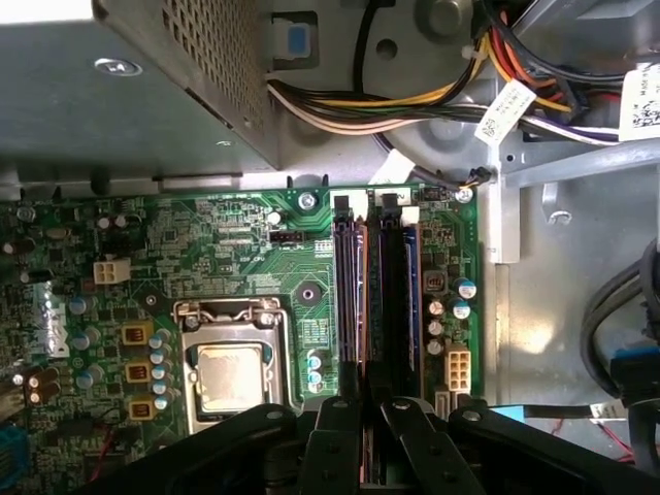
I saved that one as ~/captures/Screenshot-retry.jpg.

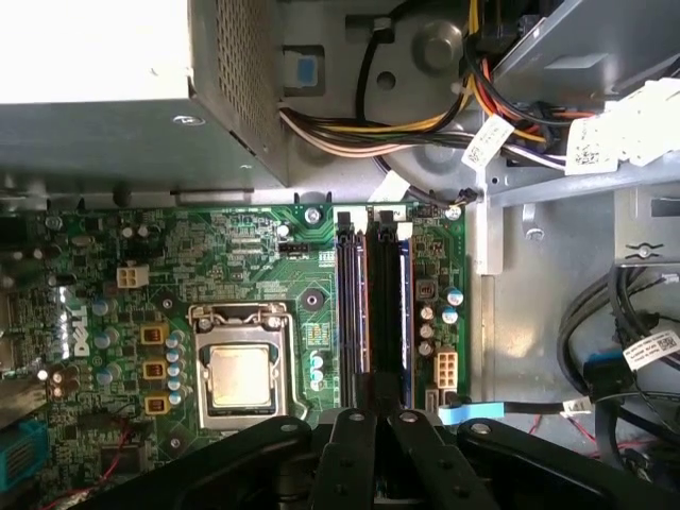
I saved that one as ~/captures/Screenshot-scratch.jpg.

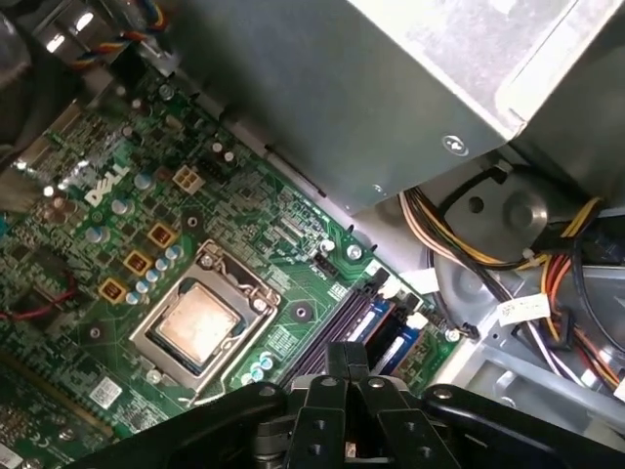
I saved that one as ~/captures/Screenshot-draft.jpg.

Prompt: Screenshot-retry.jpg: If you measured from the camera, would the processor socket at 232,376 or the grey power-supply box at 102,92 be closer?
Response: the grey power-supply box

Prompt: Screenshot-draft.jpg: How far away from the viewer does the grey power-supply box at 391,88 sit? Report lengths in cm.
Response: around 8.4 centimetres

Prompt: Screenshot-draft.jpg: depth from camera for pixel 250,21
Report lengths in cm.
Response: around 10.4 centimetres

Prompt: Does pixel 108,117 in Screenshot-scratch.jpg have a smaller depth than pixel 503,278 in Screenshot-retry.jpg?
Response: yes

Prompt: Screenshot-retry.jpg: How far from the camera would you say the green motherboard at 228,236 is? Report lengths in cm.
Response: around 19.0 centimetres

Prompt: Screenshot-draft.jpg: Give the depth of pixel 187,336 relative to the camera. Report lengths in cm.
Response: around 19.5 centimetres

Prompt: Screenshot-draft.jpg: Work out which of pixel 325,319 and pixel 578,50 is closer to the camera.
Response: pixel 578,50

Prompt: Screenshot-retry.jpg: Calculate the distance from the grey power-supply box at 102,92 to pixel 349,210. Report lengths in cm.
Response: around 11.3 centimetres

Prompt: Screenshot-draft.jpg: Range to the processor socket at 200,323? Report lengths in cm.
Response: around 19.6 centimetres

